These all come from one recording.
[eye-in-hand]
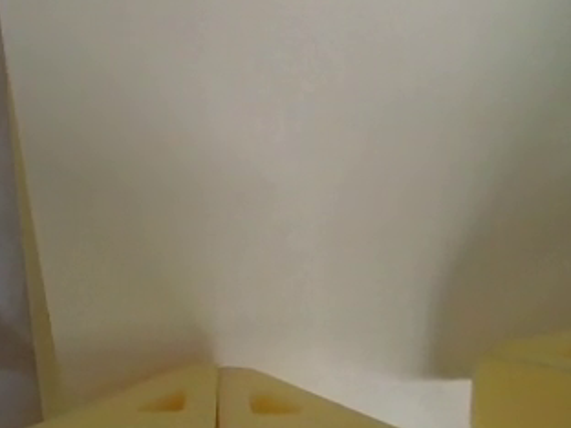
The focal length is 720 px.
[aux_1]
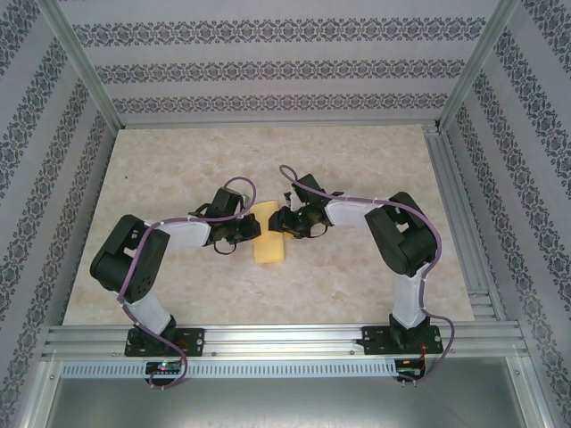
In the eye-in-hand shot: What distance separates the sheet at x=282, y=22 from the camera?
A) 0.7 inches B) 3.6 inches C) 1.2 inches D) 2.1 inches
B)
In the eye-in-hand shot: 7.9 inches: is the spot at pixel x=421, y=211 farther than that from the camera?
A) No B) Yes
A)
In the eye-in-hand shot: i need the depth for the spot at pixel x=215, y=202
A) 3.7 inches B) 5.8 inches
A)
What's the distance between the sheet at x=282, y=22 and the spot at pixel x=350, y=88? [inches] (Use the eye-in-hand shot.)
0.5 inches.
